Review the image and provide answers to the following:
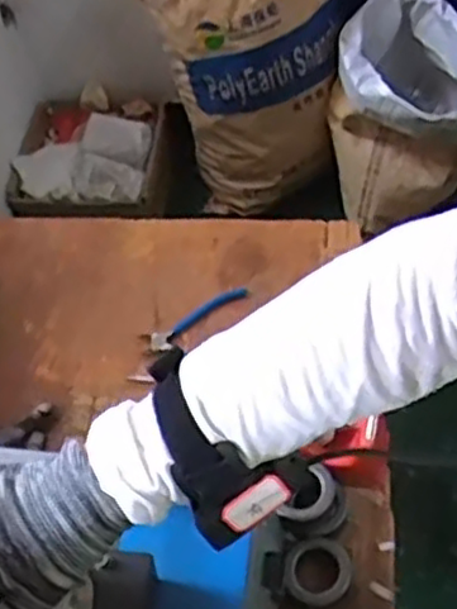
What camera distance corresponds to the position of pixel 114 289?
1.090 m

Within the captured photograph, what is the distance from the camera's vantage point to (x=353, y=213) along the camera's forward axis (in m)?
1.834

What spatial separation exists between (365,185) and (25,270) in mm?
877

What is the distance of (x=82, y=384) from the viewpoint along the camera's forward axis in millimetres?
994

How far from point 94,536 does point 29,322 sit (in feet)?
2.223

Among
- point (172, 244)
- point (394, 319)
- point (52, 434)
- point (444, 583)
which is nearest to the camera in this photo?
point (394, 319)

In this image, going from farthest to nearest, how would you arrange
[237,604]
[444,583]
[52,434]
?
[444,583], [52,434], [237,604]

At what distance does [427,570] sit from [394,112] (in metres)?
0.882

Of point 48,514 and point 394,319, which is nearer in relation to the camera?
point 394,319

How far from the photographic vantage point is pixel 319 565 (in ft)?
2.639

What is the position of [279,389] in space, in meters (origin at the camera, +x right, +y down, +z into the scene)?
(0.024, 0.041, 0.391)

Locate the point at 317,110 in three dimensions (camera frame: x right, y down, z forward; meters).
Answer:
(0.186, -0.403, 1.713)

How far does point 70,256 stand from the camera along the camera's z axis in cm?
112.1

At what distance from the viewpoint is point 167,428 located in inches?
16.26

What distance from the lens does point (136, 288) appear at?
1.080 meters

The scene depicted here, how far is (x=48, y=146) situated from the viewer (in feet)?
6.262

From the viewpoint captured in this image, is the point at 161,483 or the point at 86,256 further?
the point at 86,256

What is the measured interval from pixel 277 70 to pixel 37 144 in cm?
62.3

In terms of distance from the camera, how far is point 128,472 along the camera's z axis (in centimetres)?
41.6

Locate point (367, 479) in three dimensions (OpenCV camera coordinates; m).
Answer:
(0.148, 0.186, 0.856)

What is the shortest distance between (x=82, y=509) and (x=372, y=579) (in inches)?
19.40

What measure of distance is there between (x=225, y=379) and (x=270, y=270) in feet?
2.134

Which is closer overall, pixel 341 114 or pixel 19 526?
pixel 19 526
